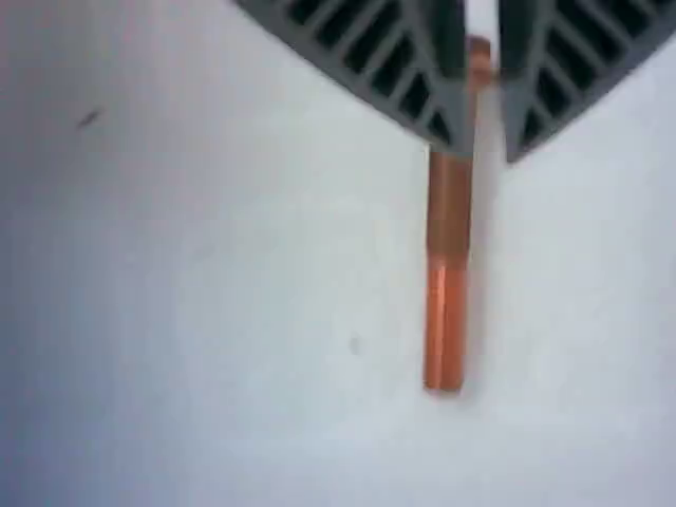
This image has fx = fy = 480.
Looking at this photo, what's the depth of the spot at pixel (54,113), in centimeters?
20.6
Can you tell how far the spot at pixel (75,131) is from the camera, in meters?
0.207
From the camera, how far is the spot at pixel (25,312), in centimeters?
21.2
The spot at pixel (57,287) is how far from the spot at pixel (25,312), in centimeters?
1.7
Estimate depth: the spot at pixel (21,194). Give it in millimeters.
207
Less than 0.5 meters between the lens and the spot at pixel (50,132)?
Yes
